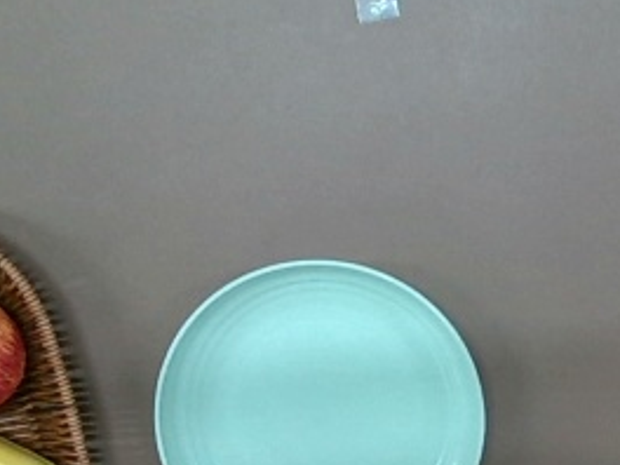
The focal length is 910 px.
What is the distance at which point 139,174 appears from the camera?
0.565 meters

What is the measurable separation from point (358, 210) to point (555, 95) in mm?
134

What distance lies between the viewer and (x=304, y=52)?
21.51 inches

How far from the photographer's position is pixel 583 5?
523mm

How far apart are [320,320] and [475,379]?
100 mm

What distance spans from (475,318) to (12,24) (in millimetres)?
321

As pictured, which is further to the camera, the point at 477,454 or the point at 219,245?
the point at 219,245

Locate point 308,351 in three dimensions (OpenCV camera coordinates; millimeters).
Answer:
(0, 73, 555)

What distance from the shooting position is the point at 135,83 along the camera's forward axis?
0.561 metres

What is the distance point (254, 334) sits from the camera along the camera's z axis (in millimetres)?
558

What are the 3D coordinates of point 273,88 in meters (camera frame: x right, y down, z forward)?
(-0.020, -0.083, 0.550)

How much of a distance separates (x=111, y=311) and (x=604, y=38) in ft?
1.102

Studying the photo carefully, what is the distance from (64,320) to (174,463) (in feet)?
0.368

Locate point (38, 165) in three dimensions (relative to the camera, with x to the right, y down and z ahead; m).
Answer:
(-0.160, -0.038, 0.572)

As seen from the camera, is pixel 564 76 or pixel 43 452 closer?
pixel 564 76

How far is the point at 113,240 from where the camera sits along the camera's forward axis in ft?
1.871

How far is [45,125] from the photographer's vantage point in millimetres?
570

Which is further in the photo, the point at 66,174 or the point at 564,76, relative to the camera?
the point at 66,174

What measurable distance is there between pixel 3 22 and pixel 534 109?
31.3cm

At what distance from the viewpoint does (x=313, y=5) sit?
1.783 feet

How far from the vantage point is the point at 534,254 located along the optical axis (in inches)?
21.18
